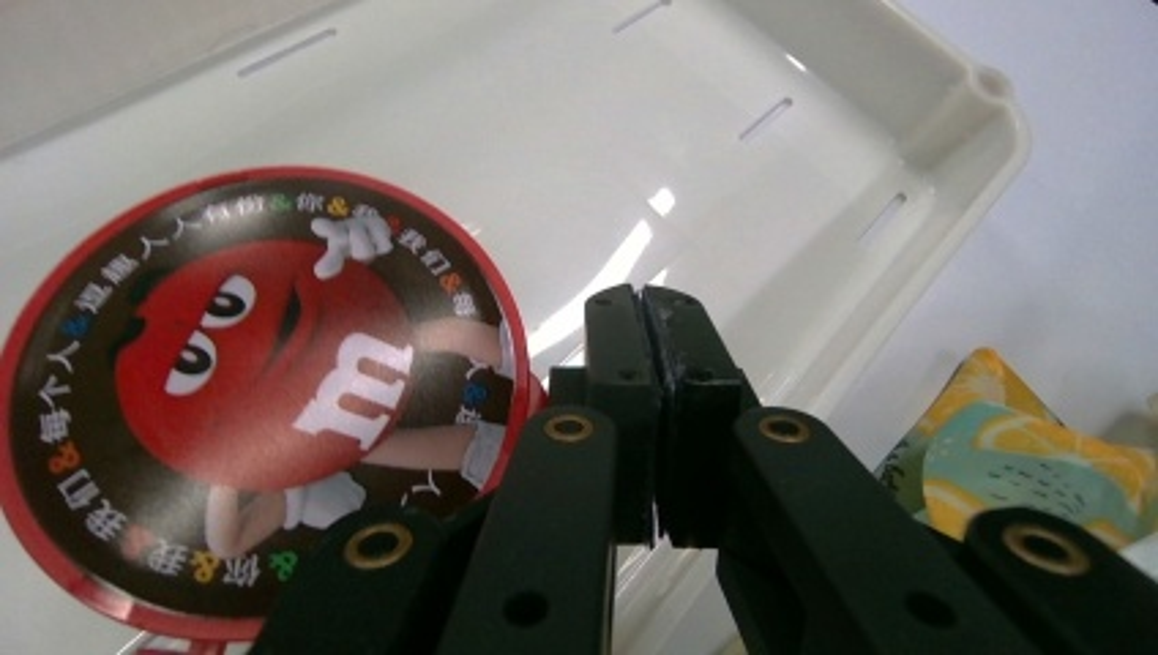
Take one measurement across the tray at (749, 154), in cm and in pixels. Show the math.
Physical span: about 26.4 cm
Edge pixels: (56, 128), (977, 221)
Span in the image = sqrt((977 - 56)^2 + (221 - 128)^2) = 926 px
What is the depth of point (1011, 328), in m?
0.204
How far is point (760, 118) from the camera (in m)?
0.222
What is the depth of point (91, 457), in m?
0.070
